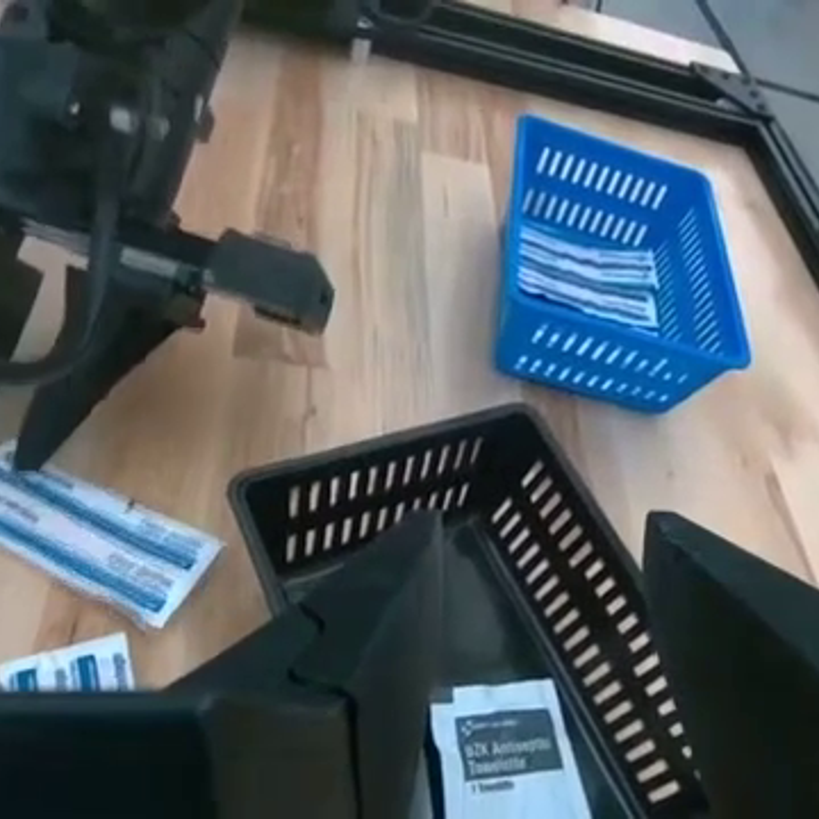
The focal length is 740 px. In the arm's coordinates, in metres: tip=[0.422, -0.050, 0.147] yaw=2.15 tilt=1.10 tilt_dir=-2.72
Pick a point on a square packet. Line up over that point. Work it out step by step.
Square packet: pixel (508, 751)
Where the gripper would land: (354, 801)
Gap right in the image ≈ 0.046 m
Gap up in the image ≈ 0.015 m
Image right, in the arm's axes = (cos(yaw), sin(yaw)) = (cos(2.15), sin(2.15)) = (-0.547, 0.837)
Image up, in the arm's axes = (-sin(yaw), cos(yaw)) = (-0.837, -0.547)
Move = gap right * image right + gap up * image up = 0.046 * (-0.547, 0.837) + 0.015 * (-0.837, -0.547) = (-0.038, 0.030) m
New position = tip + move = (0.422, -0.050) + (-0.038, 0.030) = (0.384, -0.020) m
Distance to move = sqrt((-0.038)^2 + 0.030^2) = 0.048 m
Lined up already (within 0.02 m)? 0.048 >= 0.02, so no
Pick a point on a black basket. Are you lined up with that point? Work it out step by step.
Black basket: pixel (576, 578)
Where the gripper would land: (354, 801)
Gap right in the image ≈ 0.065 m
Gap up in the image ≈ 0.068 m
Image right, in the arm's axes = (cos(yaw), sin(yaw)) = (cos(2.15), sin(2.15)) = (-0.547, 0.837)
Image up, in the arm's axes = (-sin(yaw), cos(yaw)) = (-0.837, -0.547)
Move = gap right * image right + gap up * image up = 0.065 * (-0.547, 0.837) + 0.068 * (-0.837, -0.547) = (-0.092, 0.017) m
New position = tip + move = (0.422, -0.050) + (-0.092, 0.017) = (0.330, -0.033) m
Distance to move = sqrt((-0.092)^2 + 0.017^2) = 0.094 m
Lined up (within 0.02 m)? 0.094 >= 0.02, so no
